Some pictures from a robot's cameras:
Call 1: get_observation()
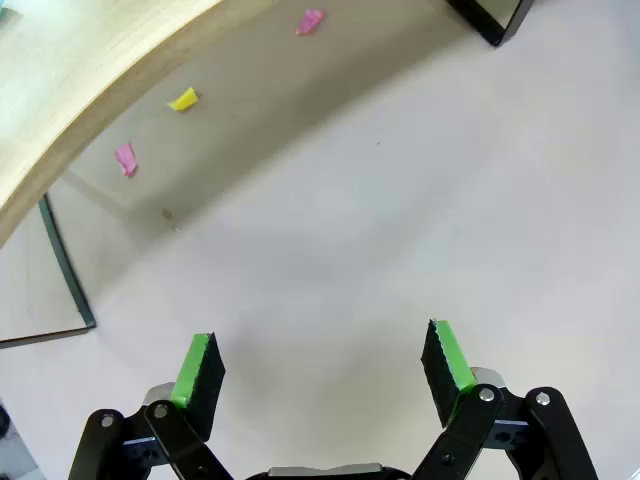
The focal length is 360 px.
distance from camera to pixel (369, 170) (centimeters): 23.8
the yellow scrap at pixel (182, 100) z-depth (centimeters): 25.7
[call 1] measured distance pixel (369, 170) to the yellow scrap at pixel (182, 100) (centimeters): 15.7
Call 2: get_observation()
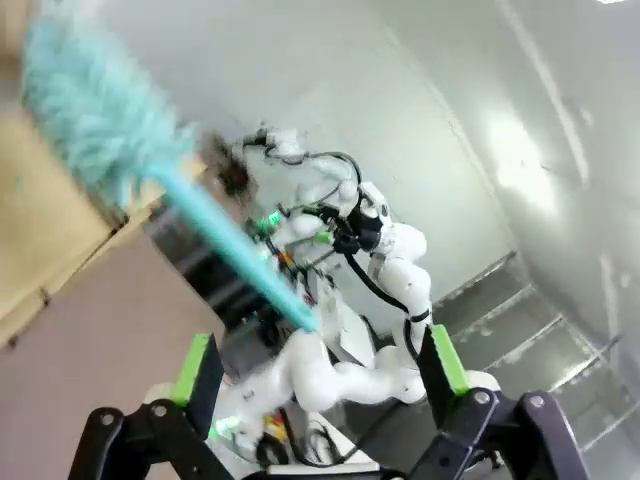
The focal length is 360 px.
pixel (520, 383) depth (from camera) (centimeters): 267.0
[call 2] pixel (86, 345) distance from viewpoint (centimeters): 57.6
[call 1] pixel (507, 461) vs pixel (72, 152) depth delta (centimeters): 11.2
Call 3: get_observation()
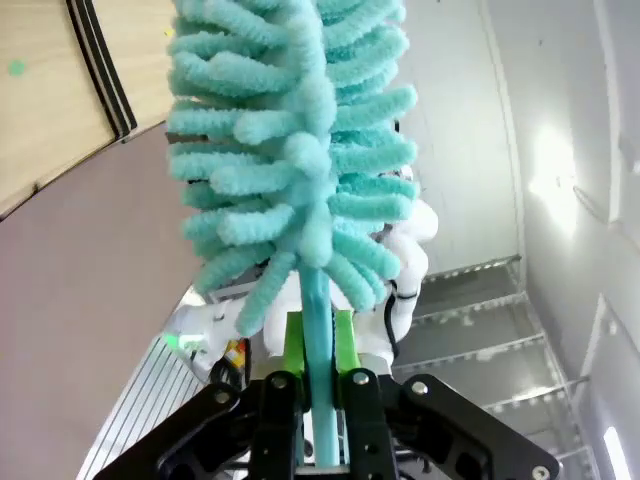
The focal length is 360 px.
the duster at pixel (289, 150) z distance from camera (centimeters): 9.4
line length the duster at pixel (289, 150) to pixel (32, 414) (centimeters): 61.7
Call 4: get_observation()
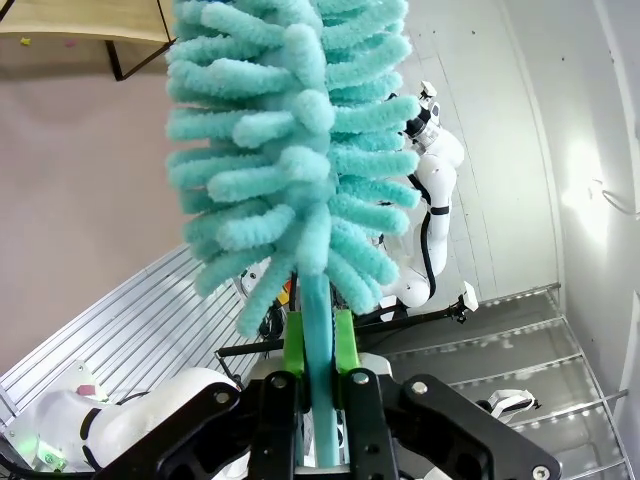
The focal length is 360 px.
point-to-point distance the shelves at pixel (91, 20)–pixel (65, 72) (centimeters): 17.2
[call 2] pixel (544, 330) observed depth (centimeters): 294.4
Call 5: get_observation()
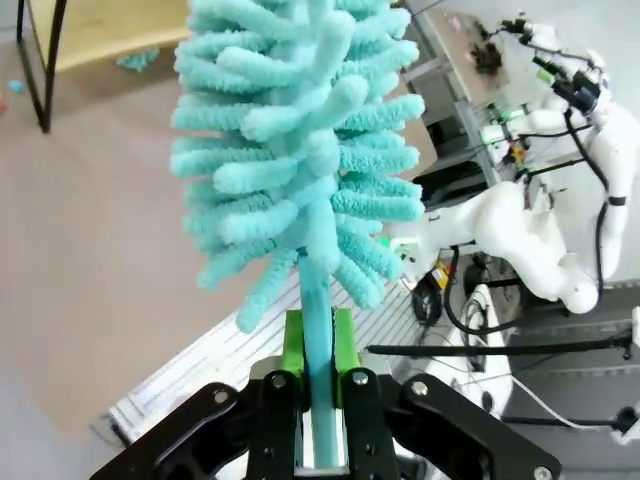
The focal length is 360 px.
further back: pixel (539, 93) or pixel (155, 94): pixel (539, 93)
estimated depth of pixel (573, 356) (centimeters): 262.7
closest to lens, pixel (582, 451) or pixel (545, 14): pixel (582, 451)
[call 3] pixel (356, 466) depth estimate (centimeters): 7.6
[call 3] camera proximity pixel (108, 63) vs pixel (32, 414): pixel (108, 63)
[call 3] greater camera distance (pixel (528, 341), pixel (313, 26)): pixel (528, 341)
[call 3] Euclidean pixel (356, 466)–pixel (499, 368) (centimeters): 339.5
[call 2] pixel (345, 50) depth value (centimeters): 316.4
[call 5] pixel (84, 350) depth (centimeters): 41.2
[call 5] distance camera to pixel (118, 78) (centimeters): 49.0
